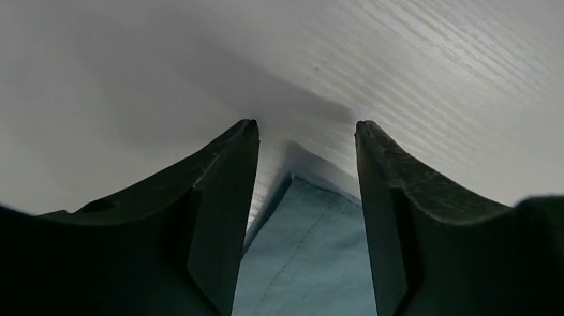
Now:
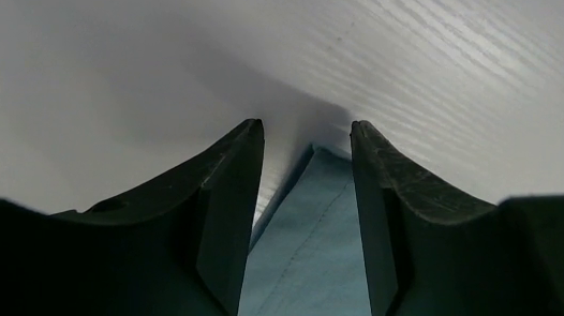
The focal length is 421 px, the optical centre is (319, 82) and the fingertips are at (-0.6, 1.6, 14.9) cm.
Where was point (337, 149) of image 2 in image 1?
[315, 177]
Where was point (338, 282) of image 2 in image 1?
[317, 305]
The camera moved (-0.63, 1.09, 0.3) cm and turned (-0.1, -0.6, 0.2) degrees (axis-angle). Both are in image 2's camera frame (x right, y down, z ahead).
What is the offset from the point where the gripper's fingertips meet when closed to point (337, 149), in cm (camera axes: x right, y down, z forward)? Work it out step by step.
In image 1: (315, 177)
Lens distortion: small
Corrected for the turn = (315, 177) rotated by (0.1, 0.6, -0.2) degrees = (320, 176)
Disparity in y = 176 - 149 = 27 px
Pixels from centre = 176 - 82 = 94 px
Depth = (focal length * move down - pixels from centre * move ahead) / disparity = (421 * 1.09 - 94 * 0.3) / 27 = (458.89 - 28.2) / 27 = 430.69 / 27 = 16.0 cm
Right of the camera = (x - centre x) * depth / focal length = (337 - 319) * 16.0 / 421 = 0.7 cm
Down from the camera = (y - centre y) * depth / focal length = (149 - 82) * 16.0 / 421 = 2.5 cm
Offset = (right, down, depth) - fingertips = (0.7, 2.5, 16.0) - (-0.6, 1.6, 14.9) = (1.3, 0.9, 1.1) cm
Would the fingertips close on that exact spot? maybe
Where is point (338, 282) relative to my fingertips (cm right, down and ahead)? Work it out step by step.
In image 1: (317, 305)
Lens distortion: small
Corrected for the turn = (317, 305) rotated by (0.1, 0.6, -0.2) degrees = (322, 304)
Disparity in y = 304 - 282 = 22 px
Pixels from centre = 304 - 82 = 222 px
Depth = (focal length * move down - pixels from centre * move ahead) / disparity = (421 * 1.09 - 222 * 0.3) / 22 = (458.89 - 66.6) / 22 = 392.29 / 22 = 17.8 cm
Right of the camera = (x - centre x) * depth / focal length = (338 - 319) * 17.8 / 421 = 0.8 cm
Down from the camera = (y - centre y) * depth / focal length = (282 - 82) * 17.8 / 421 = 8.5 cm
Offset = (right, down, depth) - fingertips = (0.8, 8.5, 17.8) - (-0.6, 1.6, 14.9) = (1.4, 6.9, 2.9) cm
Would the fingertips close on that exact spot? no
